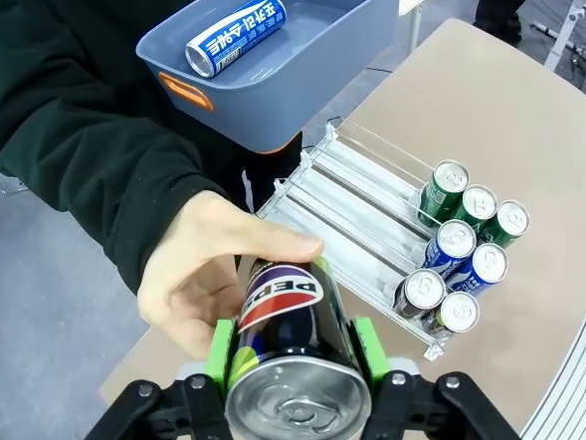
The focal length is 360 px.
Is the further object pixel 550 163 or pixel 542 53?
pixel 542 53

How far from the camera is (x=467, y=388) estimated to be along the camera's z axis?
0.295 ft

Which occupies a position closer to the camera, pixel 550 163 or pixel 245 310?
pixel 245 310

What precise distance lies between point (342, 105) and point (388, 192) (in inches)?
54.67

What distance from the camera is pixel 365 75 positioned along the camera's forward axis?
1.924 meters

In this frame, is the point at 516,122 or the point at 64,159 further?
the point at 516,122

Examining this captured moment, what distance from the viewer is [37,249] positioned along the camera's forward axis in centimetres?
172.2

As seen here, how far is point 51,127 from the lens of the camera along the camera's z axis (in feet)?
0.899

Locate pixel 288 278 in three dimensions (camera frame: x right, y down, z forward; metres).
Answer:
(-0.002, 0.025, 0.152)

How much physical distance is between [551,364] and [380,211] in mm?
407

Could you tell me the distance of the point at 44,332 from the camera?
1.510 metres

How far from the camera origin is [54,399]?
53.38 inches

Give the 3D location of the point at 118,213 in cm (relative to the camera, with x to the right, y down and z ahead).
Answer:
(-12.2, -0.5, 23.2)

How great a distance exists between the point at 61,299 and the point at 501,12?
2928 millimetres

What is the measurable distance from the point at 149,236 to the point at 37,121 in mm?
206

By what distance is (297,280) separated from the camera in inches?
5.94

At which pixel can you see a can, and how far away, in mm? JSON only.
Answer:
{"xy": [291, 330], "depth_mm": 115}

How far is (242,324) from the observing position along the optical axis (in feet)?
0.449
